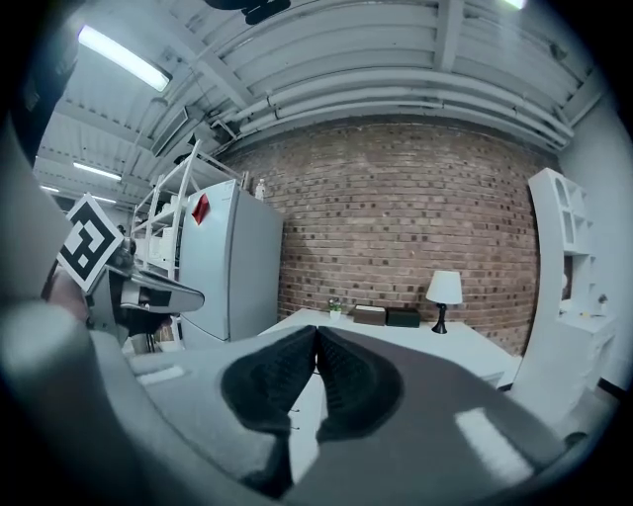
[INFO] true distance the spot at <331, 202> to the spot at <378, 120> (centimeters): 100.3
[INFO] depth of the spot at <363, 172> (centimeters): 112.7
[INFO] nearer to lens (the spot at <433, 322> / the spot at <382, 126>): spot at <433, 322>
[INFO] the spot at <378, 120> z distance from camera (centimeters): 112.3
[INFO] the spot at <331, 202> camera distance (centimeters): 119.2
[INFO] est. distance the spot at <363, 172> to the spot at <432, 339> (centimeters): 126.9
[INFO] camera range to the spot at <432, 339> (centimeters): 63.7
